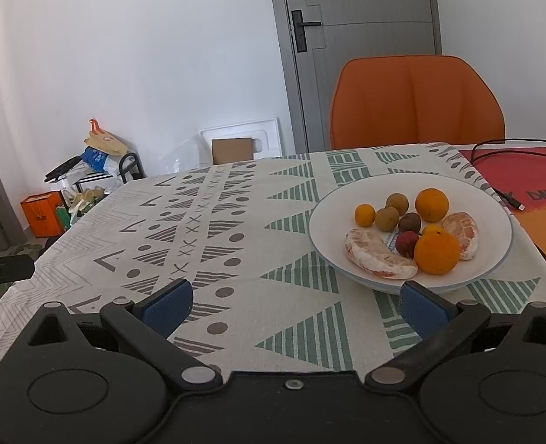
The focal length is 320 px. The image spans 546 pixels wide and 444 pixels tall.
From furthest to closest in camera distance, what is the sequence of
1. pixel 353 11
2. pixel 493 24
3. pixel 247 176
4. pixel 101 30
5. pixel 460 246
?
pixel 101 30, pixel 353 11, pixel 493 24, pixel 247 176, pixel 460 246

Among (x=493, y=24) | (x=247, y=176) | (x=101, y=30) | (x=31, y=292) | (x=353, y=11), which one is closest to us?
(x=31, y=292)

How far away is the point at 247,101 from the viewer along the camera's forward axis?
5.563 ft

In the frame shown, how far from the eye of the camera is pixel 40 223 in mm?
2101

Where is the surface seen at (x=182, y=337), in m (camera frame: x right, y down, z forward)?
(-0.080, 0.102, 0.266)

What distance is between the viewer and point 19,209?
6.930 feet

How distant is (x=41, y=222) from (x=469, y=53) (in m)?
3.00

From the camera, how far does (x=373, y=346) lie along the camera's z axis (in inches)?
8.82

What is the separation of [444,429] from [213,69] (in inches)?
72.38

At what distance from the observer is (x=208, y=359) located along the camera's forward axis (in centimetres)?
24.0

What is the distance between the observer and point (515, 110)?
2.893ft

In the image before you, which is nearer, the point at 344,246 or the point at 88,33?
the point at 344,246

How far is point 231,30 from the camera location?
1501mm

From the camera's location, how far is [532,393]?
40 mm

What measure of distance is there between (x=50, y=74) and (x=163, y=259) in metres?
2.17

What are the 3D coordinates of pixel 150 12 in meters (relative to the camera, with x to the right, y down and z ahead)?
(-0.719, -1.168, 1.458)

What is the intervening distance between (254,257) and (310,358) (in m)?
0.15

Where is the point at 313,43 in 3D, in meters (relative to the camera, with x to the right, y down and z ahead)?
(0.201, -0.927, 1.491)

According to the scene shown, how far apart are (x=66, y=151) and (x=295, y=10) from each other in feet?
5.85

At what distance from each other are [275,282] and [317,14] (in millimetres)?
1582

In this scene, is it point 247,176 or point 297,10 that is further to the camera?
point 297,10

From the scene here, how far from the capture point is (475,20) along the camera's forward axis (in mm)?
965

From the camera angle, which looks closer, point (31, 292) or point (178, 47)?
point (31, 292)
